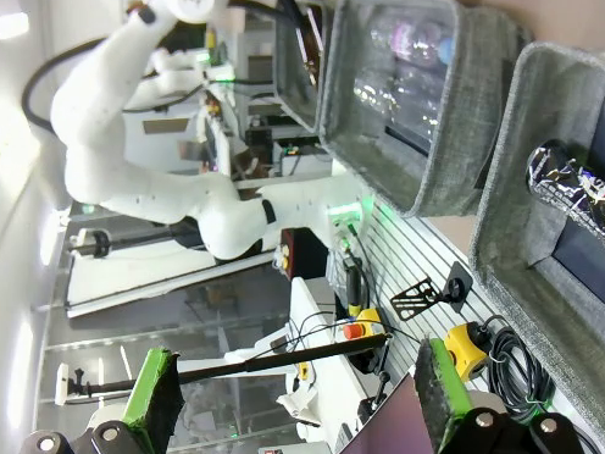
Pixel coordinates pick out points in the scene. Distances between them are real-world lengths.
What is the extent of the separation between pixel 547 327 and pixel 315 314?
90.8 cm

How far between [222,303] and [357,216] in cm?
324.5

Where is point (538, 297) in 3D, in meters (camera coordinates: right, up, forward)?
(0.223, -0.063, 0.374)

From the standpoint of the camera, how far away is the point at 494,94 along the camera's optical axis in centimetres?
37.3

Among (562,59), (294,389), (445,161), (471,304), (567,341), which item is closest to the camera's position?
(562,59)

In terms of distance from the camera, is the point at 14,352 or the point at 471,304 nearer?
the point at 471,304

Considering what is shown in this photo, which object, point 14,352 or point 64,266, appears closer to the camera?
point 14,352

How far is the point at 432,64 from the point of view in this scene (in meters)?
0.49

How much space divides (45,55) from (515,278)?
193.31 inches

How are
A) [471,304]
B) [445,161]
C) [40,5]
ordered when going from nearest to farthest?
[445,161] < [471,304] < [40,5]

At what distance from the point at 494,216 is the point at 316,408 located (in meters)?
1.05

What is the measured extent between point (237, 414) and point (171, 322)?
1121 millimetres

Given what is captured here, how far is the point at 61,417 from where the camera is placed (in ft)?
9.14

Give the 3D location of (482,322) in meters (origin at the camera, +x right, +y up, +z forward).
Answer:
(0.308, -0.160, 0.704)

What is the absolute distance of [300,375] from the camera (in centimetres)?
131.8

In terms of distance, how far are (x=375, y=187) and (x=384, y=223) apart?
49.6 cm

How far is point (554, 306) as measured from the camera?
36.7cm

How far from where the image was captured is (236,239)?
1019mm

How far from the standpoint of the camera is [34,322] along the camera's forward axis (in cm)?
318.5

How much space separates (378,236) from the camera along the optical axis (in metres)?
1.03

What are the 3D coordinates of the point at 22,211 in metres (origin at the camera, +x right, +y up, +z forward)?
(-2.425, 0.162, 3.331)

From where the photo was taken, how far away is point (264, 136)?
8.868 ft

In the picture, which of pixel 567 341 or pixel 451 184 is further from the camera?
pixel 451 184
